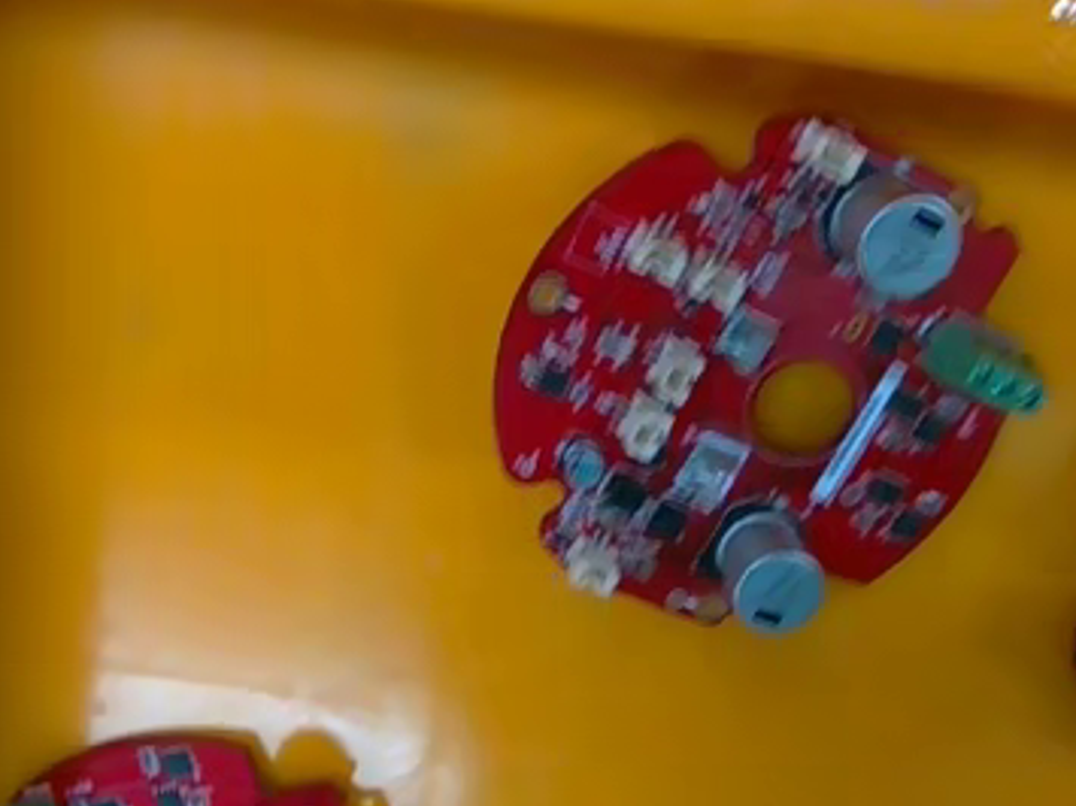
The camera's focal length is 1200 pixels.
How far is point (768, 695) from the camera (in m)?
0.233
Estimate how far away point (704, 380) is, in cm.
20.3
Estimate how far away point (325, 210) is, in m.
0.206
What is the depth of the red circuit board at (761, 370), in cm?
21.1
